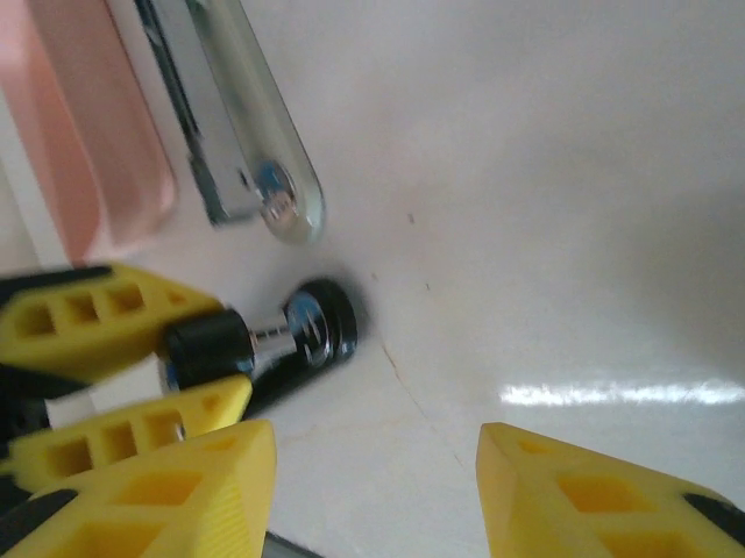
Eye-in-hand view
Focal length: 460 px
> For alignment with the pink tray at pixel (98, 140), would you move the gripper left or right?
Easy: left.
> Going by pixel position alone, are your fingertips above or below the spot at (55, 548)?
In the camera image, the fingertips are above the spot at (55, 548).
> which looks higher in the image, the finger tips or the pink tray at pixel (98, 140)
The pink tray at pixel (98, 140) is higher in the image.
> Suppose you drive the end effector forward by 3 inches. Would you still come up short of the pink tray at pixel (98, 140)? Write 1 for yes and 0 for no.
1
